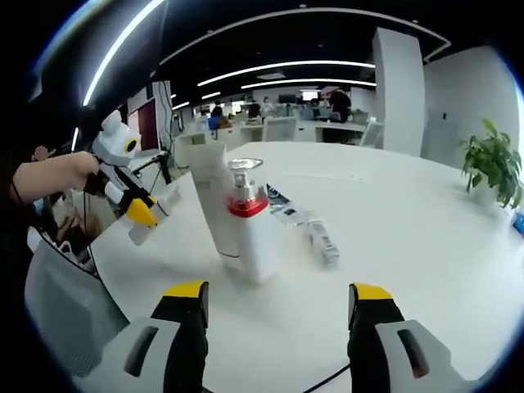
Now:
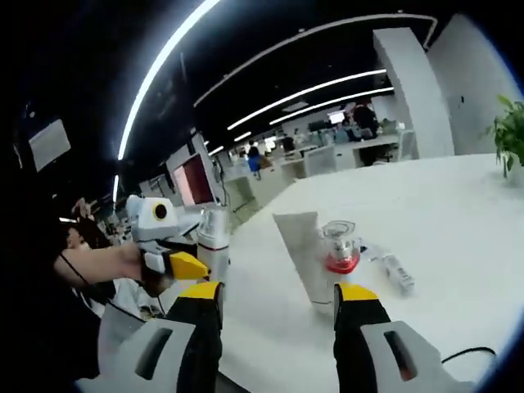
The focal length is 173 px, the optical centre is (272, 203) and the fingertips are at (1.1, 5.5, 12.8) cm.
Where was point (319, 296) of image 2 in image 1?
[228, 248]
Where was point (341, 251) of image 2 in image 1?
[244, 190]
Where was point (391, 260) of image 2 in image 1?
[317, 227]
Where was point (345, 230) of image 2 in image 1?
[251, 165]
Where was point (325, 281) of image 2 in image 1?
[230, 227]
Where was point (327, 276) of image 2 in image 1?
[230, 220]
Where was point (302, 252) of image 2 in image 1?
[208, 191]
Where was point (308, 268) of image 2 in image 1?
[214, 212]
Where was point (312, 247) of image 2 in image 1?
[218, 186]
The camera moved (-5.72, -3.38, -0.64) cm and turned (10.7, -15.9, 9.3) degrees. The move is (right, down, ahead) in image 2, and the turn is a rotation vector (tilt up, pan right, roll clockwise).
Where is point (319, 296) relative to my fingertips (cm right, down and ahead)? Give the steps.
Same point in image 1: (228, 248)
Lens distortion: too large to triangulate
Depth ≈ 22.6 cm
Right of the camera ≈ 7.1 cm
Down from the camera ≈ 14.0 cm
Offset = (right, down, depth) - fingertips = (7.1, 14.0, 22.6) - (1.1, 5.5, 12.8) = (6.0, 8.5, 9.8) cm
Between the fingers? no
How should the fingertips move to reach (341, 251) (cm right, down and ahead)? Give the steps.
Same point in image 1: (244, 190)
Lens distortion: too large to triangulate
Depth ≈ 17.6 cm
Right of the camera ≈ 7.7 cm
Down from the camera ≈ 5.4 cm
Offset = (right, down, depth) - fingertips = (7.7, 5.4, 17.6) - (1.1, 5.5, 12.8) = (6.6, -0.1, 4.8) cm
Between the fingers? no
